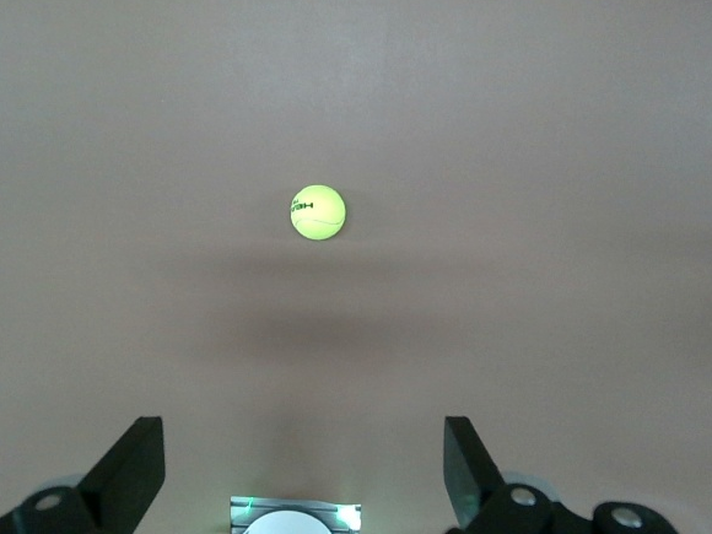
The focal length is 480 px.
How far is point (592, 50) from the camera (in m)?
0.556
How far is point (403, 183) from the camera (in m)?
0.595
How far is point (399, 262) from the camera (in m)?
0.616
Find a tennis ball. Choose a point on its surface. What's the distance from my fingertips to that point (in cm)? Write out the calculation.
Where the fingertips would meet: at (305, 424), depth: about 16.4 cm
Tennis ball: at (316, 208), depth: about 54.7 cm
Ahead = object depth - fingertip depth = 54.7 - 16.4 = 38.3 cm
Right of the fingertips: about -1.2 cm
Down from the fingertips: about -10.4 cm
Straight-line distance = sqrt(ahead^2 + right^2 + down^2) = sqrt(38.3^2 + (-1.2)^2 + (-10.4)^2) = 39.7 cm
